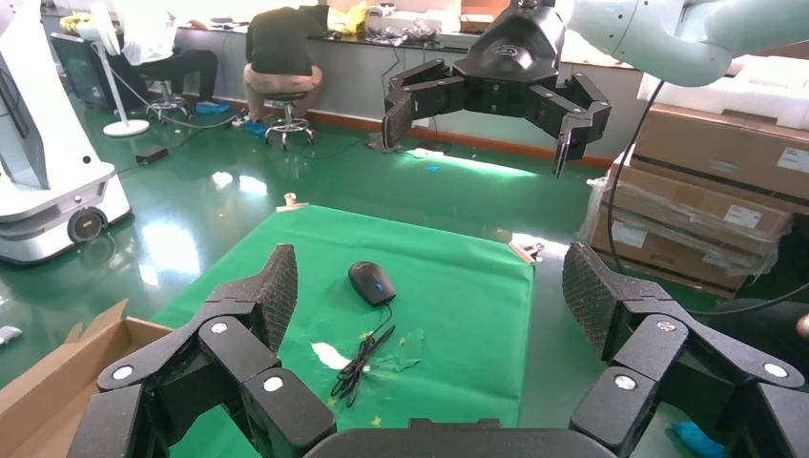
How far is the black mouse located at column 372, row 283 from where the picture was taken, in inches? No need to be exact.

I'd estimate 29 in.

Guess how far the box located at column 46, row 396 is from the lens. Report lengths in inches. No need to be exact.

I'd estimate 21 in.

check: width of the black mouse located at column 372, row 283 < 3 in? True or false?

True.

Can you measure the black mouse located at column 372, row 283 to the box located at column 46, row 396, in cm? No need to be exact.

About 47 cm.

